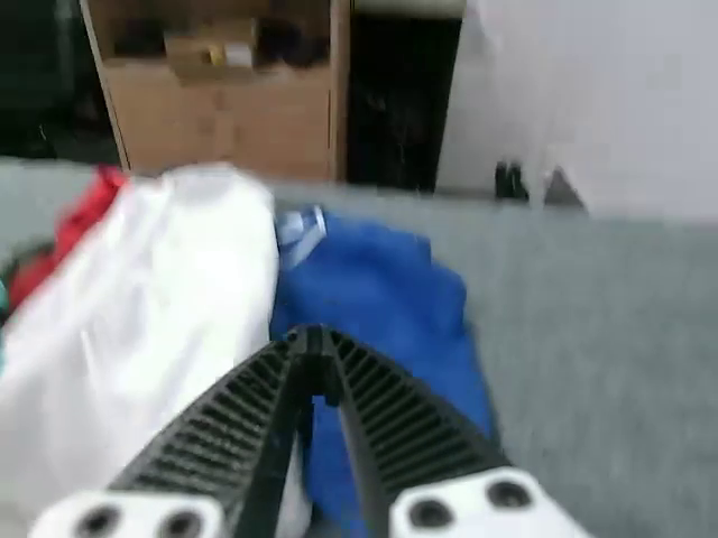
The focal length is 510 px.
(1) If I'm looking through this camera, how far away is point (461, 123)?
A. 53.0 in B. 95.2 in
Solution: A
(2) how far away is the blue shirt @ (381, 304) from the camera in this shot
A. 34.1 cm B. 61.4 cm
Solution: A
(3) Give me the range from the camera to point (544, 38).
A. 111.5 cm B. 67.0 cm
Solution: A
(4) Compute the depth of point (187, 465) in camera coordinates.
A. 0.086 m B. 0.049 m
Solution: A
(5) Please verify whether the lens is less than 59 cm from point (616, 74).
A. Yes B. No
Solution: B
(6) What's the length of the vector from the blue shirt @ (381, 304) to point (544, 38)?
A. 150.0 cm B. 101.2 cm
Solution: B
